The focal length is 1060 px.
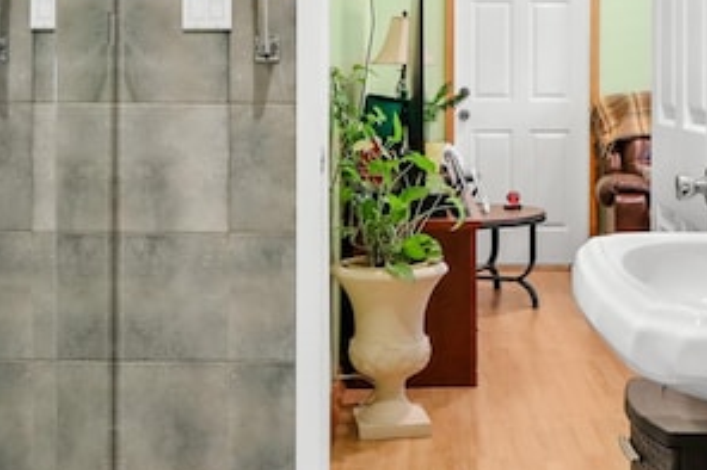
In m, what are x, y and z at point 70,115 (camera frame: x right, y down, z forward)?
(-0.62, -0.26, 2.36)

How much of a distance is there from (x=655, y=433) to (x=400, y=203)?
1776 millimetres

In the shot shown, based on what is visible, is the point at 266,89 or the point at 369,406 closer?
the point at 266,89

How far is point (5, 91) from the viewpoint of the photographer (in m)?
1.84

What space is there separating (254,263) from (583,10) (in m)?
4.25

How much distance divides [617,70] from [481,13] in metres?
0.89

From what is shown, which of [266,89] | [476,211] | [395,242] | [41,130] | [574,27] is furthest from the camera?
[574,27]

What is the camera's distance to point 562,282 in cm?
604

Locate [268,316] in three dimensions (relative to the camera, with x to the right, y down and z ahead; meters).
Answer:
(-0.20, 0.19, 2.59)

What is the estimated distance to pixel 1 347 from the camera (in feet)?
6.07

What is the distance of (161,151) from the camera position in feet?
8.45

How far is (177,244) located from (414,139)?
1.84 m

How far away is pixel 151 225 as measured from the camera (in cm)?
260

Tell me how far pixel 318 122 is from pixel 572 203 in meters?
4.06

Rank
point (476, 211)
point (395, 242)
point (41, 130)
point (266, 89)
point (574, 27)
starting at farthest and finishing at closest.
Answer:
point (574, 27) → point (476, 211) → point (395, 242) → point (266, 89) → point (41, 130)

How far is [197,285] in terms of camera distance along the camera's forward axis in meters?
2.60

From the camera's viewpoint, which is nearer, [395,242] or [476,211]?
[395,242]

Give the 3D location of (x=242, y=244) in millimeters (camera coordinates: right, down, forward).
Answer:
(-264, 20, 2585)

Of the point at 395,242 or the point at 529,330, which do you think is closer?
the point at 395,242

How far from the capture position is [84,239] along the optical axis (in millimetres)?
2468

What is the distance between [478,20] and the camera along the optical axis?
6.31m

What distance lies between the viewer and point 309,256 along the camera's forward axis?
2.56 m

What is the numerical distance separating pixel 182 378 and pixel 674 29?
1.41 m
